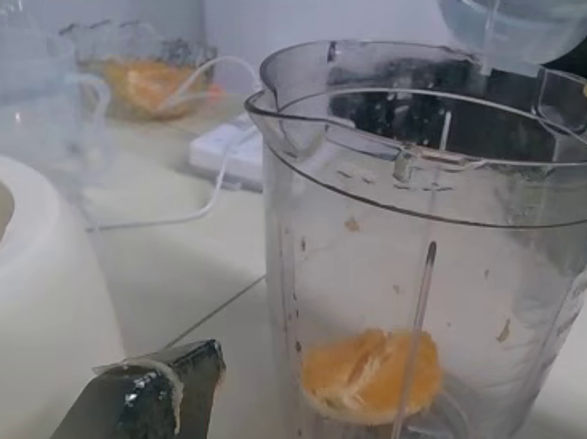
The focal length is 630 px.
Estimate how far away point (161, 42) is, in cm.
66.5
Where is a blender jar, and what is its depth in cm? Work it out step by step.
Position in the image: (388, 370)
Edges: (267, 215), (565, 337)
Size in the image = sqrt((565 - 267)^2 + (337 - 215)^2) = 322 px
True size: about 11.5 cm
Distance from the camera = focal length * true size / size in the image = 630 * 11.5 / 322 = 22.5 cm
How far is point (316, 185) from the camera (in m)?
0.176
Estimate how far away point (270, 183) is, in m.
0.195
